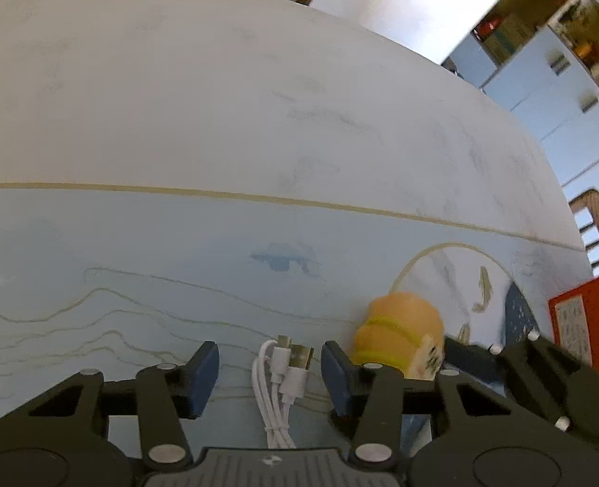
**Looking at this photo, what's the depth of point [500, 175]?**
40 cm

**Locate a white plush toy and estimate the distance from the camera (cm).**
not in view

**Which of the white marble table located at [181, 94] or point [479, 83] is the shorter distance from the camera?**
the white marble table located at [181, 94]

